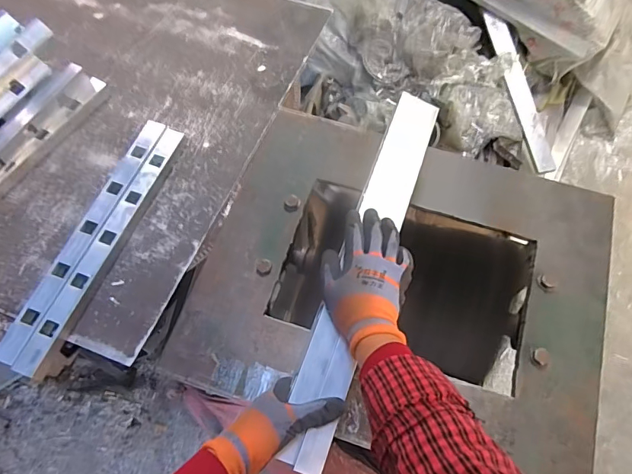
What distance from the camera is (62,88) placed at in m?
0.953

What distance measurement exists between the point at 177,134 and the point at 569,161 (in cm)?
138.6

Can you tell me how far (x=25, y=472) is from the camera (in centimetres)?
114.9

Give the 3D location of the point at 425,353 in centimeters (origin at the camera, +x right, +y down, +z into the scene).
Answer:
(15.0, 16.1, 58.4)

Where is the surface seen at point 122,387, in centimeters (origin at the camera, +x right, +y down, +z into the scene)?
(-56.9, 44.4, 124.1)

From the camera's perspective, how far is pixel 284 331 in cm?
62.0

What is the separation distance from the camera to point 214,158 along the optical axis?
0.929m

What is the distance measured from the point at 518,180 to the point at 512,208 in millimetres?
65

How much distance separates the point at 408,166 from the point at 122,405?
3.578 feet

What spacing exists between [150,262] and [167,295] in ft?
0.255

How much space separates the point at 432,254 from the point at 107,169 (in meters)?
0.682

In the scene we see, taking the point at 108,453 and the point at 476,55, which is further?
the point at 476,55

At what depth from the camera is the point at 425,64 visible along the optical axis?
137.8 centimetres

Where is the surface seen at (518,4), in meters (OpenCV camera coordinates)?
(0.692, -0.787, 1.548)

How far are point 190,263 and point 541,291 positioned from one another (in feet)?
1.980

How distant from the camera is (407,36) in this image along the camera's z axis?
143.4 centimetres

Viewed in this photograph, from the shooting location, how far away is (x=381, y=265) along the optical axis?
1.697 ft

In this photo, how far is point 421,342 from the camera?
58.9 cm

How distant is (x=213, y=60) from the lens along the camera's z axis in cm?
105.0

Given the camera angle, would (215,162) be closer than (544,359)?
No

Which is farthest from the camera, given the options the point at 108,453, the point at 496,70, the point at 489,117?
the point at 496,70

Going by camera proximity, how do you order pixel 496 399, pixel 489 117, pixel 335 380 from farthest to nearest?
pixel 489 117 > pixel 496 399 > pixel 335 380

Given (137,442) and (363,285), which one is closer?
(363,285)
